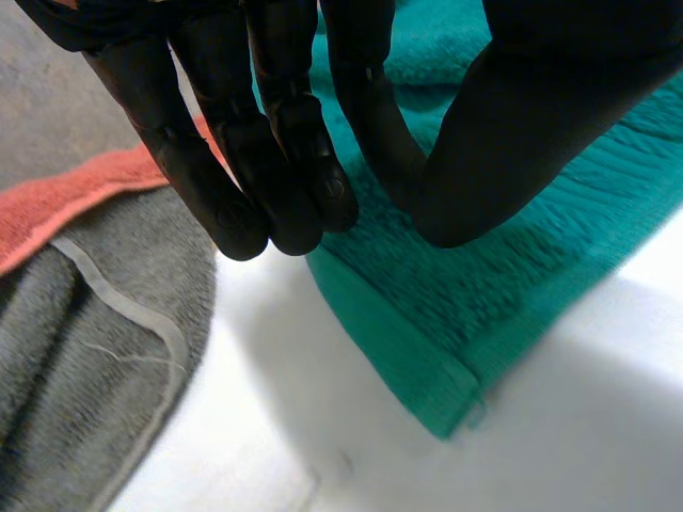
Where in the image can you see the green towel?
(427, 320)

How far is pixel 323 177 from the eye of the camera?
12.8 centimetres
